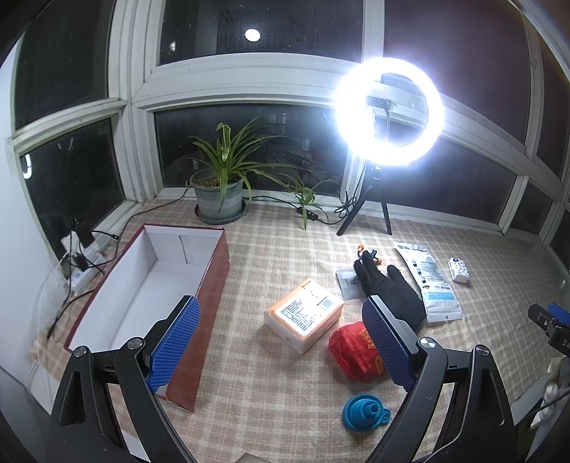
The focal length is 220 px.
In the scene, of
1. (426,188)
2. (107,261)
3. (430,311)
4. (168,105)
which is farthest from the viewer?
(426,188)

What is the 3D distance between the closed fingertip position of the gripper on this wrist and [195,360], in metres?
0.21

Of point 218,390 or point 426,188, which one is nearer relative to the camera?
point 218,390

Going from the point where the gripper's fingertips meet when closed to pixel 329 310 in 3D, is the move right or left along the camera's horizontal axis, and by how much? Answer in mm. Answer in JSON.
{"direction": "right", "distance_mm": 77}

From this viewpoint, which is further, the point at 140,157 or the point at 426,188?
the point at 426,188

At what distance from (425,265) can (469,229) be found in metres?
0.48

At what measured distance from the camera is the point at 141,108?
1.632ft

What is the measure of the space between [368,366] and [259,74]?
65.9 centimetres

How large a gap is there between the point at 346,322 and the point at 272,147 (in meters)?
0.52

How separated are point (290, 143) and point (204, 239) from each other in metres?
0.39

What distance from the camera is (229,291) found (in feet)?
1.33

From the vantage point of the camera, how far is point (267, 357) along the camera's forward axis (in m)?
0.30

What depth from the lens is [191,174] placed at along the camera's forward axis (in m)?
0.69

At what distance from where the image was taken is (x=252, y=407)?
0.24 meters

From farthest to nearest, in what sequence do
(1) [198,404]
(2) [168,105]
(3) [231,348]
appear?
(2) [168,105] → (3) [231,348] → (1) [198,404]

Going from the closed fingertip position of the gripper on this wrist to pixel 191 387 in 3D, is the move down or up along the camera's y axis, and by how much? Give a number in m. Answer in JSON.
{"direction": "down", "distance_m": 0.167}

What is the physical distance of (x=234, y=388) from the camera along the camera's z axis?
259mm

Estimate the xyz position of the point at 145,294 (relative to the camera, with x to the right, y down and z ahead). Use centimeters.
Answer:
(-27.7, 11.7, 37.4)

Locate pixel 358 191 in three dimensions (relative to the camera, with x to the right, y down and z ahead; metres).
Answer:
(0.239, -0.140, 0.636)

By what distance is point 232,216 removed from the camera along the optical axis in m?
0.59

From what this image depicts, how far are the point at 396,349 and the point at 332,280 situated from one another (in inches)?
14.97

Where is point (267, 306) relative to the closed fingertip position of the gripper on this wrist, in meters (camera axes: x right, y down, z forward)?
(-0.026, 0.093, 0.255)

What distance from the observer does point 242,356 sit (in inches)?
11.90

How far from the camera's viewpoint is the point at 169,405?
21.5 cm

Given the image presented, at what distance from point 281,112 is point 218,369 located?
629mm

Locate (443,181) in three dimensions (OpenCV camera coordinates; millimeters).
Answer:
(599, -204, 630)
